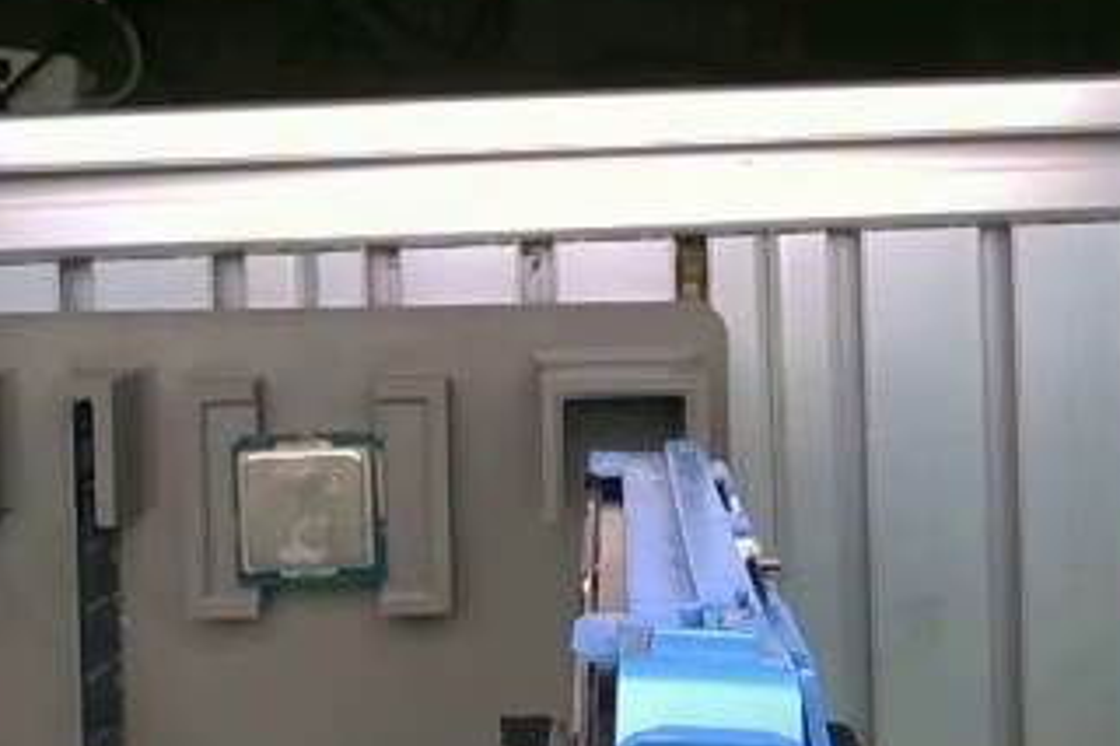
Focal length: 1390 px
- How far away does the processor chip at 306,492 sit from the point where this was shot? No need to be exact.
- 34 cm
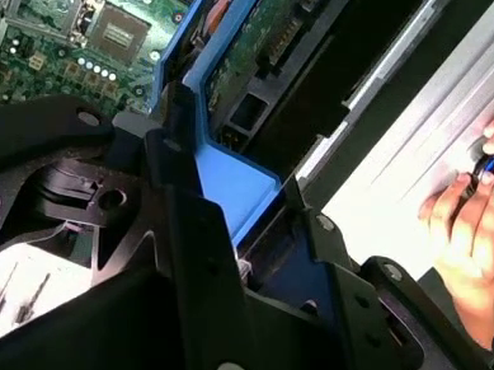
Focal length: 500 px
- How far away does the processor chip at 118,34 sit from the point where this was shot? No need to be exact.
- 43 cm
